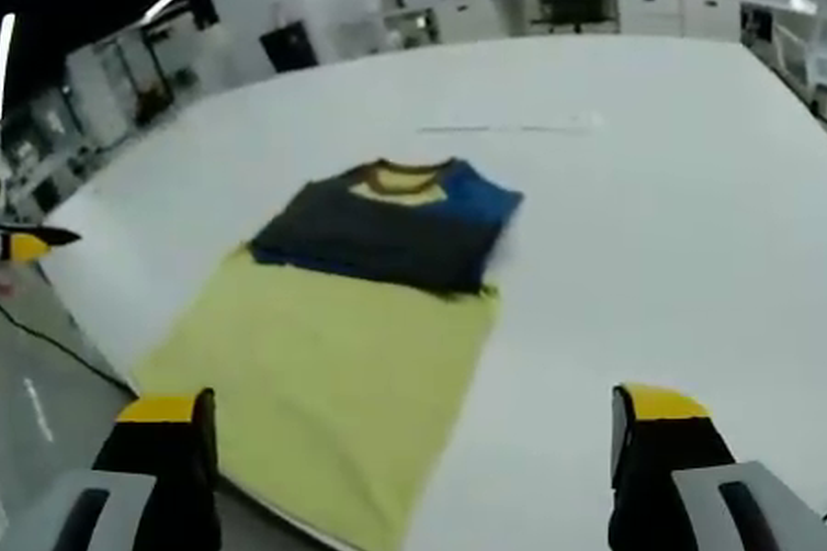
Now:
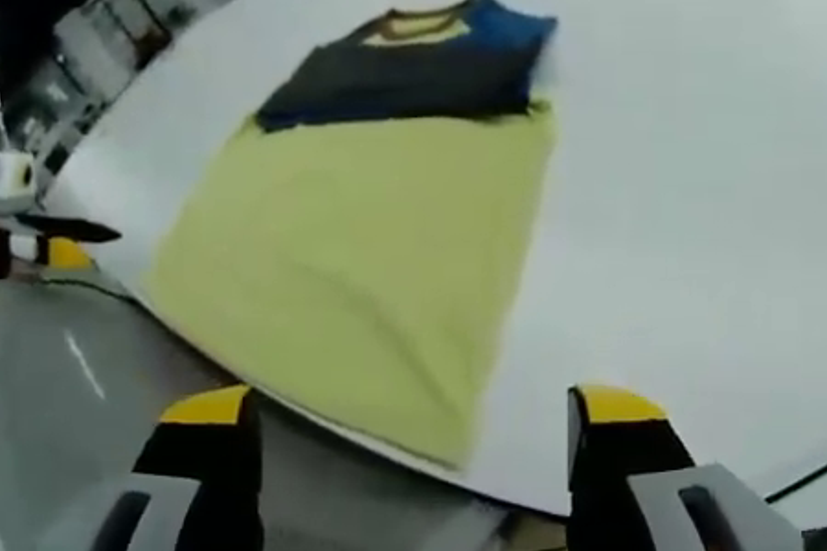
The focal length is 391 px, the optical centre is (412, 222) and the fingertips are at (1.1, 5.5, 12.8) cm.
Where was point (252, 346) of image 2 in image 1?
[231, 451]
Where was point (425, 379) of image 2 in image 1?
[370, 498]
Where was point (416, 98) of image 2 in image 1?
[389, 263]
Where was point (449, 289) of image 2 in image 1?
[395, 436]
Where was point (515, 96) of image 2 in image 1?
[471, 278]
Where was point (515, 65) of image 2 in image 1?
[476, 244]
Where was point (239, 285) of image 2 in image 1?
[227, 404]
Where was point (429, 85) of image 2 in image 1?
[401, 251]
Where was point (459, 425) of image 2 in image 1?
[392, 532]
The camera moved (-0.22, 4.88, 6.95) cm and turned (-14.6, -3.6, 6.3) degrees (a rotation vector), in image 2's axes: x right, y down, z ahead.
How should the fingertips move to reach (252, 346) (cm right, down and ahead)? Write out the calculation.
In image 1: (231, 451)
Lens distortion: too large to triangulate
Depth by eye ≈ 24.1 cm
Right of the camera ≈ -10.9 cm
Down from the camera ≈ 8.4 cm
Offset = (right, down, depth) - fingertips = (-10.9, 8.4, 24.1) - (1.1, 5.5, 12.8) = (-12.0, 2.9, 11.3) cm
Is that point where the fingertips would close? no
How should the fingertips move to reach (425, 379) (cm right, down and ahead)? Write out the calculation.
In image 1: (370, 498)
Lens distortion: too large to triangulate
Depth by eye ≈ 18.7 cm
Right of the camera ≈ 0.7 cm
Down from the camera ≈ 8.0 cm
Offset = (right, down, depth) - fingertips = (0.7, 8.0, 18.7) - (1.1, 5.5, 12.8) = (-0.4, 2.5, 5.9) cm
Is that point where the fingertips would close? no
